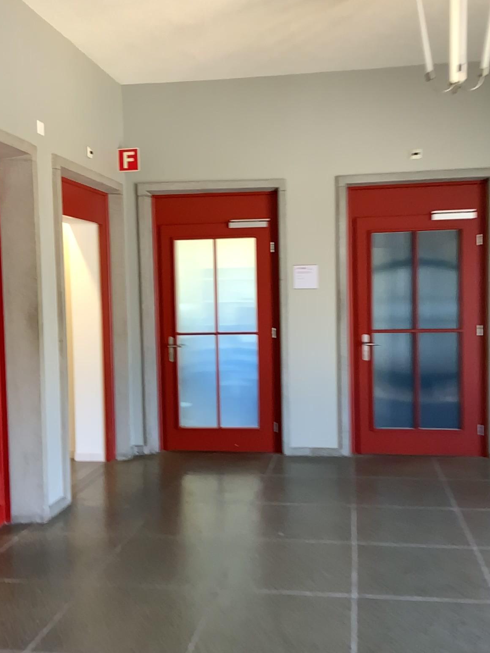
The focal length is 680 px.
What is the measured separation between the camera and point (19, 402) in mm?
4444

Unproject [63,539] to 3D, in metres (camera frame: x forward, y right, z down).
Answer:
(4.13, -1.09, 1.28)

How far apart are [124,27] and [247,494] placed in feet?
11.3

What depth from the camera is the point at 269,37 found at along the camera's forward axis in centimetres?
495

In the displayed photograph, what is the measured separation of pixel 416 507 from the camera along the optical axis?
448 centimetres

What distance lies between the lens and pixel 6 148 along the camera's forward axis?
420cm

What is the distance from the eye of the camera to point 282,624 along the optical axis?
3035mm

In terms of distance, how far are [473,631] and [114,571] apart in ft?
6.00

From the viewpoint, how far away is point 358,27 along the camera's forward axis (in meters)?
4.74

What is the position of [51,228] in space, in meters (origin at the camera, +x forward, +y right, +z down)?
(4.52, -1.29, -0.66)

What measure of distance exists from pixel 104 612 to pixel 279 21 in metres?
3.82

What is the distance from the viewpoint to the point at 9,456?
14.6ft

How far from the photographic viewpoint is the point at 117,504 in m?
4.75

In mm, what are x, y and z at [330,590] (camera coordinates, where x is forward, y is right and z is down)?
(3354, 423, 1300)

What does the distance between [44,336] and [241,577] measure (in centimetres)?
203

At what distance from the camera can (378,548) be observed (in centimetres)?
383
